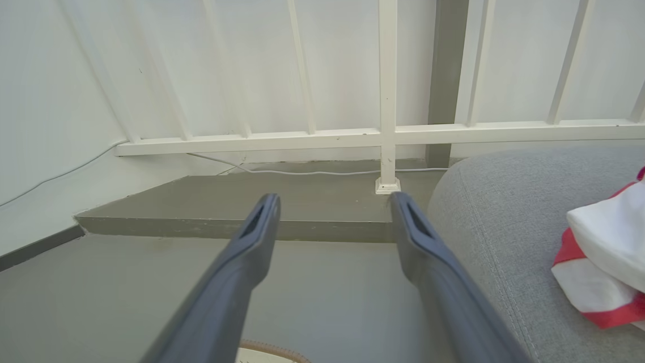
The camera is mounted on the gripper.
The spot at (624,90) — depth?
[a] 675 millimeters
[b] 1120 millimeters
a
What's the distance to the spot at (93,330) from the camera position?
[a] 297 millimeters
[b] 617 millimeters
b
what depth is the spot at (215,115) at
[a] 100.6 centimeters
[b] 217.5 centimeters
a
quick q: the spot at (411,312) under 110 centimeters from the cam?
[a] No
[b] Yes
b
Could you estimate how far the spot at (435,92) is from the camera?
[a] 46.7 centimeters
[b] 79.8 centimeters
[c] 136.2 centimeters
b
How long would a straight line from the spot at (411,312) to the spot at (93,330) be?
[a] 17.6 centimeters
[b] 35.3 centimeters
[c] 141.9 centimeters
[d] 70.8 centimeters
d
